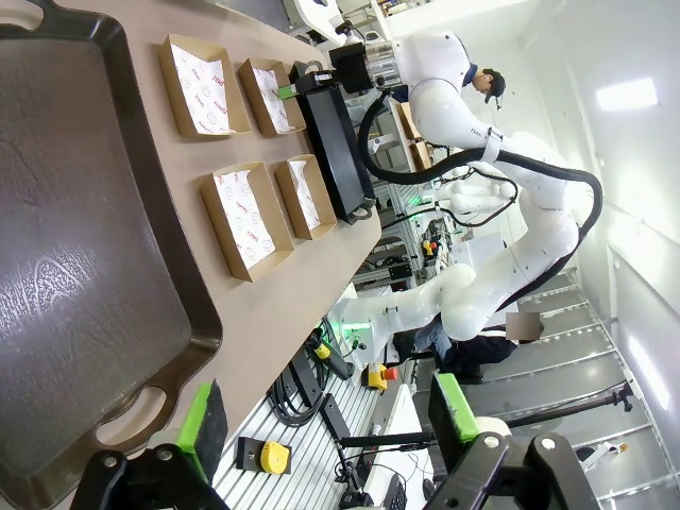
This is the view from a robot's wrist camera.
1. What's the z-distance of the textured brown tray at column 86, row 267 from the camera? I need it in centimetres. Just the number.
27.8
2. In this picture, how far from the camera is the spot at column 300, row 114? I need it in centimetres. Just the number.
76.8
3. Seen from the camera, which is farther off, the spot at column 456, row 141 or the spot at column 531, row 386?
spot at column 531, row 386
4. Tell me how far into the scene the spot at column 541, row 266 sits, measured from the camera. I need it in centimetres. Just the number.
77.4
